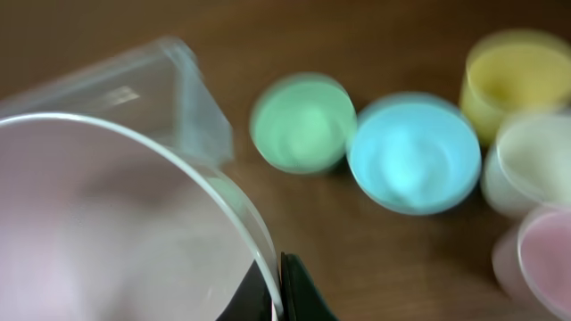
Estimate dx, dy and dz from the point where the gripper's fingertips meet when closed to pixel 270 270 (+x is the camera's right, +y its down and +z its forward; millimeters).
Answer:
(-3, -7, -21)

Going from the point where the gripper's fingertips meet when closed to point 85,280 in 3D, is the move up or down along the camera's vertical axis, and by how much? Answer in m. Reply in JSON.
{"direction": "down", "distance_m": 0.021}

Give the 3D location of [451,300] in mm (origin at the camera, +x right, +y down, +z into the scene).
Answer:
(157, 131, 267)

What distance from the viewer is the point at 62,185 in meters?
0.126

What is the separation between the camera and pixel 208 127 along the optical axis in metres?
0.338

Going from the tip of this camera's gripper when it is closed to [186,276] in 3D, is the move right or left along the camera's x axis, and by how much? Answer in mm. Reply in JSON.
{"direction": "left", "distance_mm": 46}

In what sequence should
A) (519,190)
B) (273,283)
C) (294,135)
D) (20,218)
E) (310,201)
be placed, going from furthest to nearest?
(294,135) > (310,201) > (519,190) > (20,218) > (273,283)

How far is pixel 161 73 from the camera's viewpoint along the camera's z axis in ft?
1.124

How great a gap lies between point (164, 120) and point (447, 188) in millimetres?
376

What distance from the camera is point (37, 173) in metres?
0.119

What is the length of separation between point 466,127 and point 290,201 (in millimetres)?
200

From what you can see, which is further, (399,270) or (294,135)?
(294,135)

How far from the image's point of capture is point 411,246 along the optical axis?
0.294m

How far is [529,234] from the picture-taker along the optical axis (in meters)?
0.231

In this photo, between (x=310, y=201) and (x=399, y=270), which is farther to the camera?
(x=310, y=201)

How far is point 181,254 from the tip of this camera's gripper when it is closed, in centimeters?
6.6

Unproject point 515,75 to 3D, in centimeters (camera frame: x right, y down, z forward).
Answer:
(22.7, -8.2, 28.0)

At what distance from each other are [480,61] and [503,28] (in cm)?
14.8

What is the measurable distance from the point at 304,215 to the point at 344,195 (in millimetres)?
52

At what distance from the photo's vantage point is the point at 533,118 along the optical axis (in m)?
0.231

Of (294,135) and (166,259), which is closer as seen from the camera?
(166,259)

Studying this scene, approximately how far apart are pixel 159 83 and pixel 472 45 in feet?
1.297

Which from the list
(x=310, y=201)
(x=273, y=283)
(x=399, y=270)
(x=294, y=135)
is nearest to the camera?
(x=273, y=283)

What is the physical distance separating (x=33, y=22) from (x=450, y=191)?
987mm

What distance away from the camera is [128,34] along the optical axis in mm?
589

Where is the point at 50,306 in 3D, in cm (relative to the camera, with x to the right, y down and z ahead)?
(-9.8, 6.2, 12.1)

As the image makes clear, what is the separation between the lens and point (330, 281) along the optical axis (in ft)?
0.993
